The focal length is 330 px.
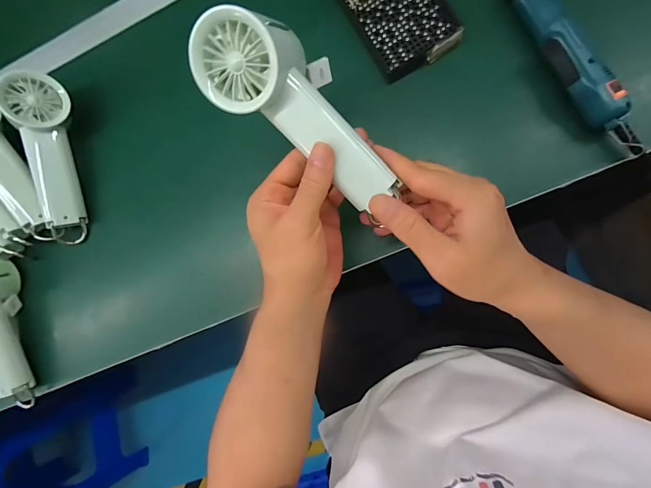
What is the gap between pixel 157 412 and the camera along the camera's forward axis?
1314 millimetres

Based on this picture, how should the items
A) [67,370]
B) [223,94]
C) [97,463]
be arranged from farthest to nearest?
[97,463]
[67,370]
[223,94]

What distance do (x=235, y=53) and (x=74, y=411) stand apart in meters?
1.30

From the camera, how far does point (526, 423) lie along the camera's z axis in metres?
0.28

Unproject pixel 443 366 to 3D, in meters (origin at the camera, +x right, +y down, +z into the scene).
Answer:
(0.136, 0.140, 0.375)

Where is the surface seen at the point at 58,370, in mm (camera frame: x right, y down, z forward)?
(-350, 166, 469)

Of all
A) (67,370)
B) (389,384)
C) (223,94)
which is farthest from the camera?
(67,370)

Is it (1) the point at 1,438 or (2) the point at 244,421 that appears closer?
(2) the point at 244,421

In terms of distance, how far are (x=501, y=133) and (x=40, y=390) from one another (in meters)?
0.68

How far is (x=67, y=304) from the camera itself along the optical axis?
0.47 m

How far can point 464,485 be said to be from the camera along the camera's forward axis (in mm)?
226

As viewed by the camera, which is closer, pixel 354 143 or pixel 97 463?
pixel 354 143

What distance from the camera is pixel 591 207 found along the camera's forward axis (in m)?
0.75

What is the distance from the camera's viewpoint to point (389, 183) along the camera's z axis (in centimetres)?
25.0

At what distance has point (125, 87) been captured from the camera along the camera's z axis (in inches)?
17.80

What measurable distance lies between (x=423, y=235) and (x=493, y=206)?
0.161 feet

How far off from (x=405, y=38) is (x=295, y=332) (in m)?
0.32

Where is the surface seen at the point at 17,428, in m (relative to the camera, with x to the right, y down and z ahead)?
(-0.816, 0.489, 0.958)

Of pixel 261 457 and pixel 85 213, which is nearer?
pixel 261 457

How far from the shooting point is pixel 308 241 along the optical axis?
240 millimetres

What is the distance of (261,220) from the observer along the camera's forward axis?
25.5 centimetres

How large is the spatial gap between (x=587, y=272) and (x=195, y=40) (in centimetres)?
99.6

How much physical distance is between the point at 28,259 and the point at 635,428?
670mm
